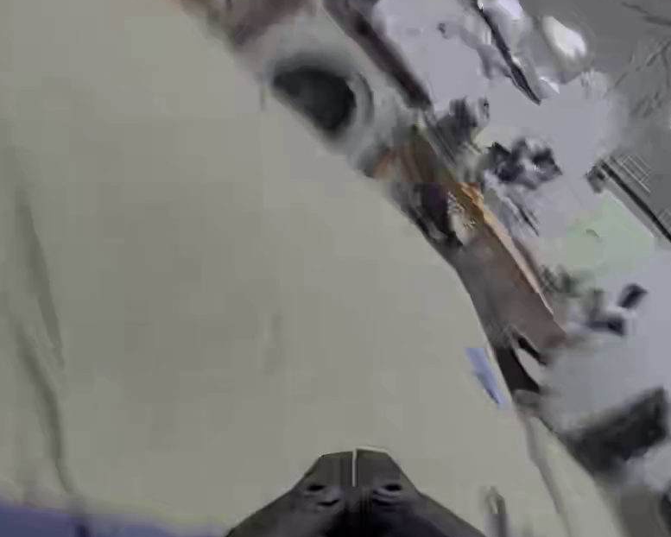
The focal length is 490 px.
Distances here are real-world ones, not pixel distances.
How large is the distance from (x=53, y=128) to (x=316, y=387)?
0.367m

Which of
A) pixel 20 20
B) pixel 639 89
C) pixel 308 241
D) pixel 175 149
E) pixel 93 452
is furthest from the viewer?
pixel 639 89

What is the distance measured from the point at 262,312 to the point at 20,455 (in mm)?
315

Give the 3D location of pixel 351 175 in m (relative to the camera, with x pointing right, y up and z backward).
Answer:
(0.040, 0.226, -1.183)

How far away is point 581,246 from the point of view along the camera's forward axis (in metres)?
5.385

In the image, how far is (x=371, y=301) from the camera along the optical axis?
811mm

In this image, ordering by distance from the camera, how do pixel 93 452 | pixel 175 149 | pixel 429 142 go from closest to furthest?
pixel 93 452, pixel 175 149, pixel 429 142

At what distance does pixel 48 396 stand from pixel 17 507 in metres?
0.071

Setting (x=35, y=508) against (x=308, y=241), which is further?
(x=308, y=241)

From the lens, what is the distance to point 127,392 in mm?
310

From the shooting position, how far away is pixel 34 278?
28.6cm

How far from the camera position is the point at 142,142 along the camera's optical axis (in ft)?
1.586

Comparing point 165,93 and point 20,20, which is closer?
point 20,20

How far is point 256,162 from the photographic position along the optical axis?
2.377 feet

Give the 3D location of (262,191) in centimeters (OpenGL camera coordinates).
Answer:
(-10.4, 10.9, -68.3)

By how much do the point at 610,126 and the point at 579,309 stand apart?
401.0 centimetres

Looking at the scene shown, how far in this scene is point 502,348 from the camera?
425.8 cm

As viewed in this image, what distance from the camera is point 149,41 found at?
0.630 meters

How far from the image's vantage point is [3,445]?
0.696ft

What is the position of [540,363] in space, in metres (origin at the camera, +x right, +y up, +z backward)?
(2.006, -0.951, -4.536)

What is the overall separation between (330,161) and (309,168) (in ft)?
0.586

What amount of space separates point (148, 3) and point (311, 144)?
461mm

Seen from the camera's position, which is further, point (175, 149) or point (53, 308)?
point (175, 149)
